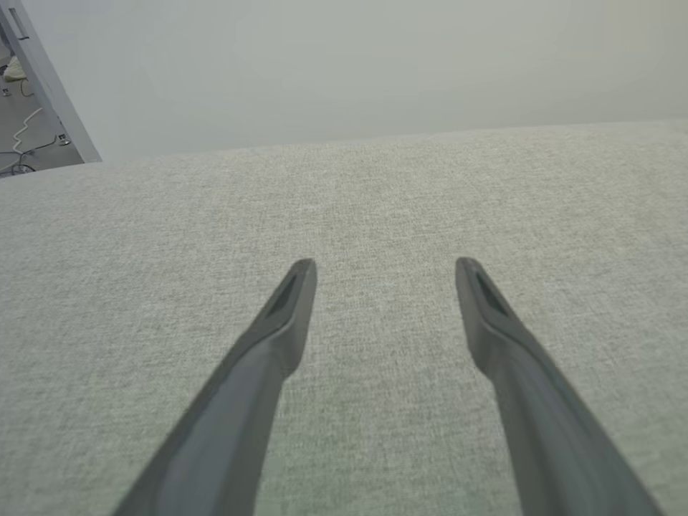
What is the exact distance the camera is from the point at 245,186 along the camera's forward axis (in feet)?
0.755

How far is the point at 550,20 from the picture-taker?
436 millimetres

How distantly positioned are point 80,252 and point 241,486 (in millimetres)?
179

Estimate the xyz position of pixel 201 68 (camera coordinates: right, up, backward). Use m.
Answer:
(-0.192, 0.257, -0.474)

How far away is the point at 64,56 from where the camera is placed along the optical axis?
46.1 centimetres

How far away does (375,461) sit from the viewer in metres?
0.103

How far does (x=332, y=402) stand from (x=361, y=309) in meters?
0.039

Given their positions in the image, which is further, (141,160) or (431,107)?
(431,107)

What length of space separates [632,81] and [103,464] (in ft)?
2.409

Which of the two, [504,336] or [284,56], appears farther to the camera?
[284,56]

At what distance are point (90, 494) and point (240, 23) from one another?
0.500m

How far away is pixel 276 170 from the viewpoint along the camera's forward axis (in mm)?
249

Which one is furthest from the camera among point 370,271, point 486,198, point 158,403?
point 486,198

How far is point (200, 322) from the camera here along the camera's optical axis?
0.146 metres

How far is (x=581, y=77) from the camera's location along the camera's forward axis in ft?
1.602

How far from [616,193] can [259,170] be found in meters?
0.229

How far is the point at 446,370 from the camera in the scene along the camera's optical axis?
0.393ft

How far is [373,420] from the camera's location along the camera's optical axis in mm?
111

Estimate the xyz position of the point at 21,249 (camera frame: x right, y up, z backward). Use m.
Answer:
(-0.178, 0.005, -0.200)

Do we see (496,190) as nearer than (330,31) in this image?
Yes

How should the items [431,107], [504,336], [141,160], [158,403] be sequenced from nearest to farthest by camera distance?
[504,336]
[158,403]
[141,160]
[431,107]

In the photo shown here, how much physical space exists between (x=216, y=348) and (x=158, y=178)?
0.172 metres

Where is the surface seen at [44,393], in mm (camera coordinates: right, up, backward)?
(-107, -49, -130)
